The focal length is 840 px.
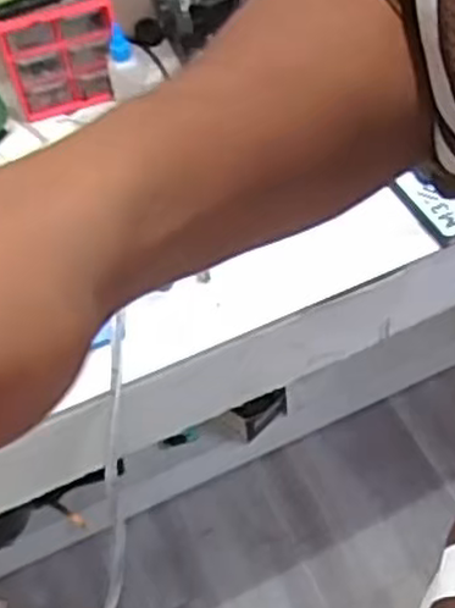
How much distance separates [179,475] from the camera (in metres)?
1.460

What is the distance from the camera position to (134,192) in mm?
226

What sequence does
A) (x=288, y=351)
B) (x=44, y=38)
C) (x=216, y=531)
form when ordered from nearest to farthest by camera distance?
(x=288, y=351)
(x=44, y=38)
(x=216, y=531)

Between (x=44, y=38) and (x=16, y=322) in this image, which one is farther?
(x=44, y=38)

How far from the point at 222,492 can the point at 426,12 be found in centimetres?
126.9

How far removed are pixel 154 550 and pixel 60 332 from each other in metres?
1.345

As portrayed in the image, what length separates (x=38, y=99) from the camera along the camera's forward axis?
38.02 inches

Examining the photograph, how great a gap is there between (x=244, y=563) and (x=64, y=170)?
4.291 ft

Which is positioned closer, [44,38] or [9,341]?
[9,341]

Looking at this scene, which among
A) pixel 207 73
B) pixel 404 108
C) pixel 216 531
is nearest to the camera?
pixel 207 73

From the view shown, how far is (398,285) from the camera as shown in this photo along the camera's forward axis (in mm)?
842

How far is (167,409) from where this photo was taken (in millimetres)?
829

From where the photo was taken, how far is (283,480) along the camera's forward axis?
150.0cm

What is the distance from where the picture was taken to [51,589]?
1377 millimetres

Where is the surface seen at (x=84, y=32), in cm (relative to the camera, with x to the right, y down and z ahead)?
(-14.7, -28.5, 93.3)

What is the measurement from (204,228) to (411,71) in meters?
0.122

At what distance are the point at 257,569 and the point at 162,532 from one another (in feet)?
0.594

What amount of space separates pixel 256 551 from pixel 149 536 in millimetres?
190

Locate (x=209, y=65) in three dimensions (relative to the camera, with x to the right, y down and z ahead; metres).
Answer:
(-0.005, -0.075, 0.272)

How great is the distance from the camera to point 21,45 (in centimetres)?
91.5

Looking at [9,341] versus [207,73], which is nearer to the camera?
[9,341]

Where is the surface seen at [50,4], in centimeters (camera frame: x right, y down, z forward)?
(-17.7, -30.4, 90.8)

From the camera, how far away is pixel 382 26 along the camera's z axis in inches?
12.80
